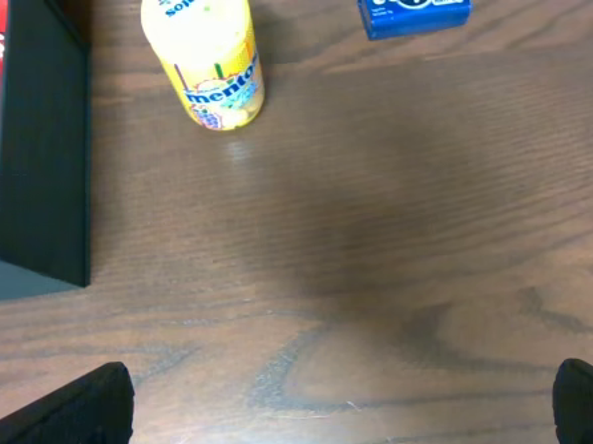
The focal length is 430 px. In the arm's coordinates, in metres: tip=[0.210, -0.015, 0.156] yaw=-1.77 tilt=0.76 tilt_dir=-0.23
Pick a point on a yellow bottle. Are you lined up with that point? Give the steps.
Yellow bottle: pixel (200, 31)
Spot straight below the gripper: (329, 388)
Offset right in the image ~ -0.067 m
Offset up in the image ~ 0.171 m
Image right, in the arm's axes = (cos(yaw), sin(yaw)) = (cos(-1.77), sin(-1.77)) = (-0.198, -0.980)
Image up, in the arm's axes = (-sin(yaw), cos(yaw)) = (0.980, -0.198)
Move = offset right * image right + offset up * image up = -0.067 * (-0.198, -0.980) + 0.171 * (0.980, -0.198) = (0.181, 0.032) m
Target = tip + move = (0.210, -0.015) + (0.181, 0.032) = (0.391, 0.017) m
Distance to move = sqrt(0.181**2 + 0.032**2) = 0.184 m
Lined up (within 0.02 m)? 0.184 >= 0.02, so no
